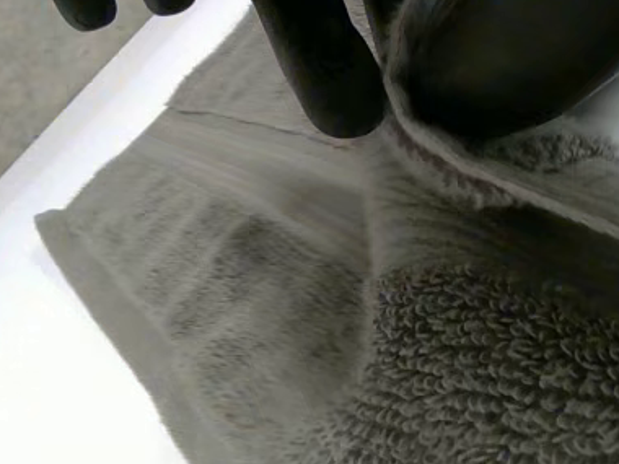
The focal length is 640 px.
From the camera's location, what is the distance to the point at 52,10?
25.34 inches

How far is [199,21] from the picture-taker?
56.8cm

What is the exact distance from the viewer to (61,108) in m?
0.669

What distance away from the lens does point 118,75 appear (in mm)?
623

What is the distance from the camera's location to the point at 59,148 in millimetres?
586

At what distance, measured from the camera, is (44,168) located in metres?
0.571

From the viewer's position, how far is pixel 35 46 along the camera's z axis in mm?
644
